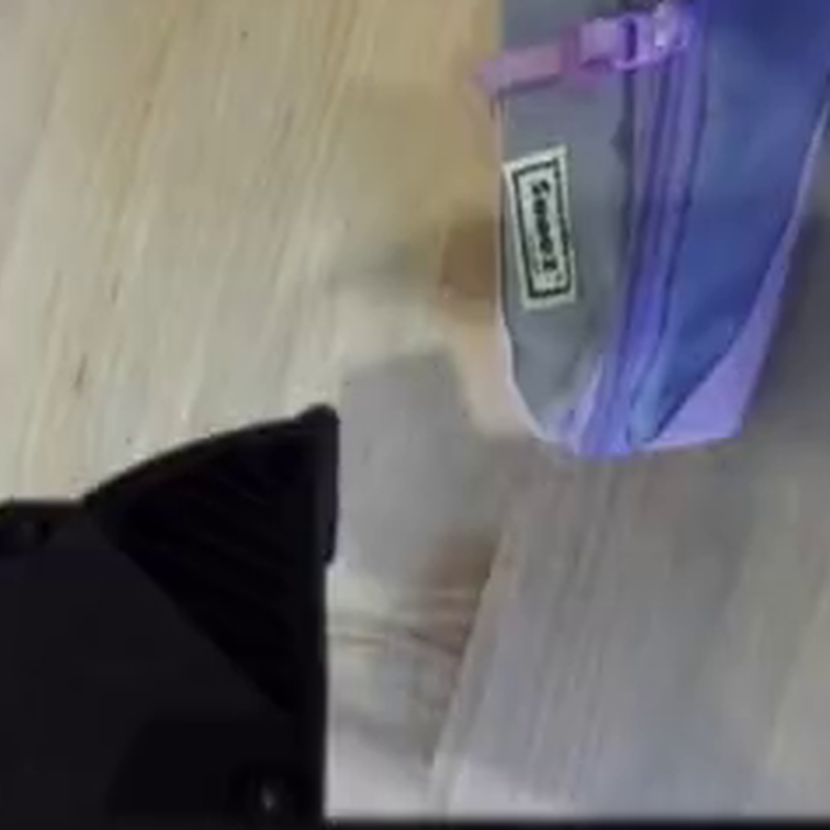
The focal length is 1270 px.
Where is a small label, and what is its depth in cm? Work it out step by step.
Location: (534, 173)
Endpoints: (534, 154), (548, 307)
Apparent size = √((548 − 534)² + (307 − 154)²) = 154 px
Real size ≈ 4.0 cm
Distance = focal length × real size ÷ apparent size = 1270 × 4.0 ÷ 154 = 33.0 cm
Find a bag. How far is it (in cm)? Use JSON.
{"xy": [667, 89], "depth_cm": 28.9}
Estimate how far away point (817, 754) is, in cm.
36.8
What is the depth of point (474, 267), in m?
0.391
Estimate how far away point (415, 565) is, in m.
0.394
